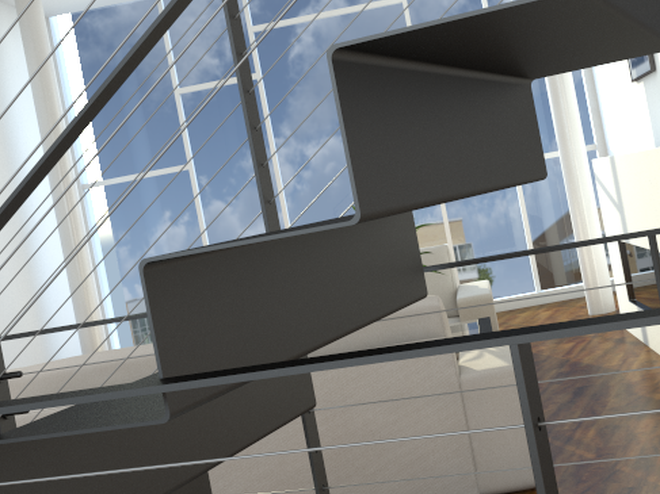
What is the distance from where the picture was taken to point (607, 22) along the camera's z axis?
4.38ft

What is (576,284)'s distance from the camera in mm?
7609

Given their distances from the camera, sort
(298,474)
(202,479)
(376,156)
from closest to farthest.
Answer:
(376,156) < (202,479) < (298,474)

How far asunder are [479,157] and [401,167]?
0.33 m

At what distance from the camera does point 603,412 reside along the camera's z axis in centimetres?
404

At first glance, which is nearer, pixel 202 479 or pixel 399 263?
pixel 399 263

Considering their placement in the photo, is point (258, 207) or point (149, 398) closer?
point (149, 398)

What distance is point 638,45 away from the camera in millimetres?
1701

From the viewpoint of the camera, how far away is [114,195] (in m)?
7.87

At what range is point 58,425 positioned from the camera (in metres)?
1.34

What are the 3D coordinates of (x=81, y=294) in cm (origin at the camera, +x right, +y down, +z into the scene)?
(-140, 27, 683)

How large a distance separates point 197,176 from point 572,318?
265 cm

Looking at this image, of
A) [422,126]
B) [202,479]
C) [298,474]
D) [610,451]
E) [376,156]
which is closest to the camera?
[376,156]

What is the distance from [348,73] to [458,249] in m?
6.56

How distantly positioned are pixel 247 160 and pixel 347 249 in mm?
6059

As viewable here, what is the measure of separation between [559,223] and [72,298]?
9.99 ft

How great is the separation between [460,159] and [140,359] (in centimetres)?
202

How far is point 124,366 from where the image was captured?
11.0ft

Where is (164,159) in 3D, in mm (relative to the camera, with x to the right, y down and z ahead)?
(-1074, -574, 7824)

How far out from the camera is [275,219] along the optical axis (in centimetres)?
216

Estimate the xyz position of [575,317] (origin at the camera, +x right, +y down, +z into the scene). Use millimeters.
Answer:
(1359, 389, 6636)

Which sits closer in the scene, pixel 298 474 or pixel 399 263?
pixel 399 263

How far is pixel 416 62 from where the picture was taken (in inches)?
54.1
